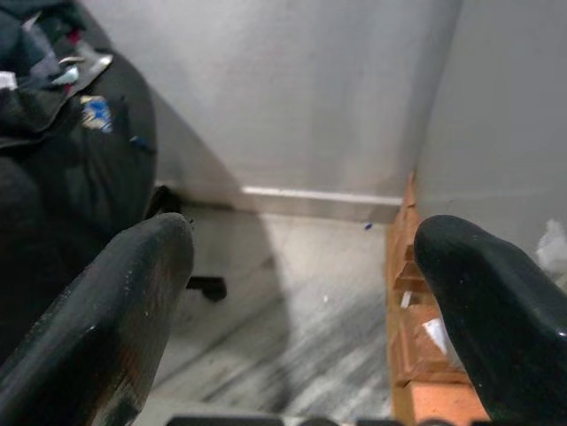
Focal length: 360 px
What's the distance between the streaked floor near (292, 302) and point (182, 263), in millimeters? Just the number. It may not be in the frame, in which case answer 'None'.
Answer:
785
